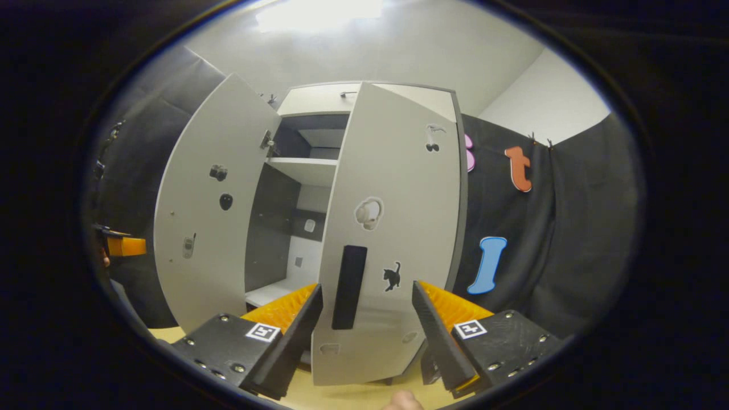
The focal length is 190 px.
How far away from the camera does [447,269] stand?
328 millimetres

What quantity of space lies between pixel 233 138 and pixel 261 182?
166 millimetres

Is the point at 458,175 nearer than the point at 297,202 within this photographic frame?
Yes

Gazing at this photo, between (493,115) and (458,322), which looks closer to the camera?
(458,322)

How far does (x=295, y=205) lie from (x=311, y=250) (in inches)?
7.91

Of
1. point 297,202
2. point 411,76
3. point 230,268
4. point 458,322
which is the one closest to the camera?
point 458,322

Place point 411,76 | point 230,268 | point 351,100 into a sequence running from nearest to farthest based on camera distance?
1. point 230,268
2. point 351,100
3. point 411,76

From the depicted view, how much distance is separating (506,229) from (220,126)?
111.0 cm

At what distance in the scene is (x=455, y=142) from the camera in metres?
0.352

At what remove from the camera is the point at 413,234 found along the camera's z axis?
289mm

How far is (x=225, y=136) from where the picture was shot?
0.264 meters

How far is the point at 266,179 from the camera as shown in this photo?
450mm

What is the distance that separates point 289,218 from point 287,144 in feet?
0.962

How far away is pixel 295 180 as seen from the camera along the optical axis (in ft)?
2.009

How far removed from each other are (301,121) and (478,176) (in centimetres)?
77.5

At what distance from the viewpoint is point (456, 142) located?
13.90 inches

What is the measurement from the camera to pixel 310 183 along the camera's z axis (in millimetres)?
641

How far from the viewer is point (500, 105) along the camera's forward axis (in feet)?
3.635

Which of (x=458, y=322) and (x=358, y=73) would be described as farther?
(x=358, y=73)

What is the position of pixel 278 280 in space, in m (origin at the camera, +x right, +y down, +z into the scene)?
(-0.312, 0.293, 0.565)

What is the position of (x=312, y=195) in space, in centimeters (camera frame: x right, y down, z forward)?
(-19.5, -5.8, 66.4)

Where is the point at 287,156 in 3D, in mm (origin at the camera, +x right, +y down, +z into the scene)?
(-249, -191, 529)

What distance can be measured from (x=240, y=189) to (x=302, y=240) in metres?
0.350
